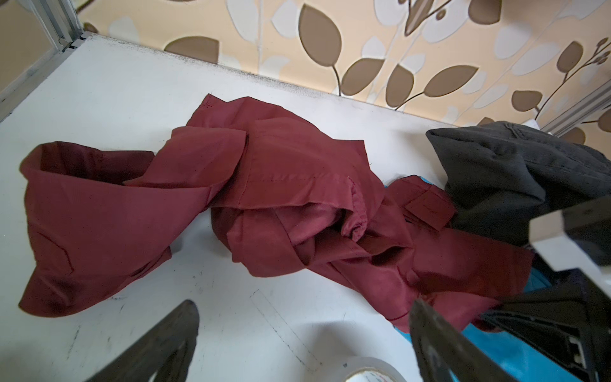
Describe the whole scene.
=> A crumpled maroon garment lies on a scuffed white surface, with dark grey fabric and something bright blue at the right. Behind it is a cream wall covering with a brown and white leaf pattern. Dark gripper fingers and part of a roll of tape show at the bottom edge.
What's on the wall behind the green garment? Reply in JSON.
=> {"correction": "the garment is maroon, not green", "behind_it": "a cream wall covering with brown and white leaves"}
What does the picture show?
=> It shows a rumpled maroon garment on a white surface, beside some dark grey fabric and in front of a leaf-patterned wall.
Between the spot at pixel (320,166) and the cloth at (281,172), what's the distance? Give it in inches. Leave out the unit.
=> 1.4
